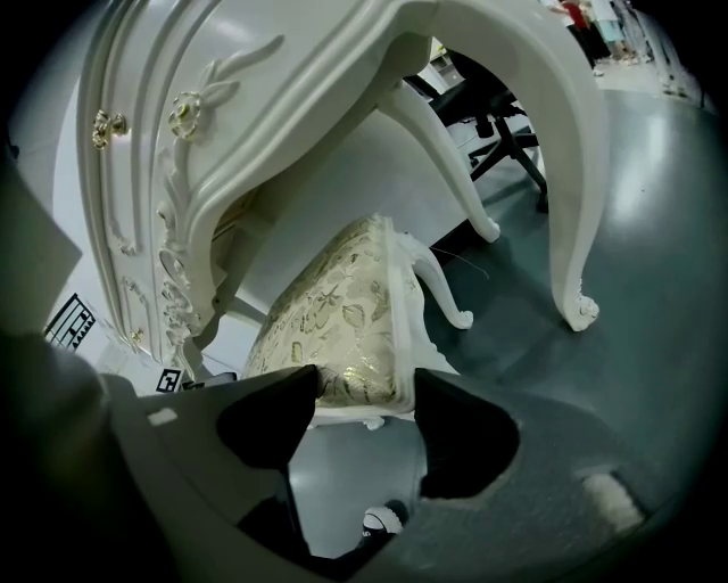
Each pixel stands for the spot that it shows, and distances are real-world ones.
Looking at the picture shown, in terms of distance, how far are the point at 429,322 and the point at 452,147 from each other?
20.23 inches

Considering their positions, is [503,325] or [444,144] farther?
[503,325]

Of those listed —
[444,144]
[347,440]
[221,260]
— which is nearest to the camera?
[444,144]

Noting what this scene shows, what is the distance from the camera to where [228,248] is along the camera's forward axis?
0.43 meters

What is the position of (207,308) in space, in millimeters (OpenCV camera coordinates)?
(-210, 28, 185)

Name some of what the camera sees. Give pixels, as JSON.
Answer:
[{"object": "office chair", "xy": [501, 124]}, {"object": "stool", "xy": [336, 306]}]

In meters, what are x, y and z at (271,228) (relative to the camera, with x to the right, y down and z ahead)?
(-0.254, -0.163, 0.427)

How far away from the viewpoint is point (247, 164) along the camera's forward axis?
0.07 metres

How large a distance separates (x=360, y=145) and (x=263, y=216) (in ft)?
1.06

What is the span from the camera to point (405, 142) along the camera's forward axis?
15.08 inches

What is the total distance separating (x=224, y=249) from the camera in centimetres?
41.4

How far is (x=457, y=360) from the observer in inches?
16.69

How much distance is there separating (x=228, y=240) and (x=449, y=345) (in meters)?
0.70

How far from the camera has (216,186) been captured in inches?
3.06

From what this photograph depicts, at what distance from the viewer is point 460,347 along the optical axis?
1.438ft

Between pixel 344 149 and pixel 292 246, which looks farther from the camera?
pixel 292 246

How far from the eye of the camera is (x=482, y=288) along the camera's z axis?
0.47 meters

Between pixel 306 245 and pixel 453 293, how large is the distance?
534 millimetres
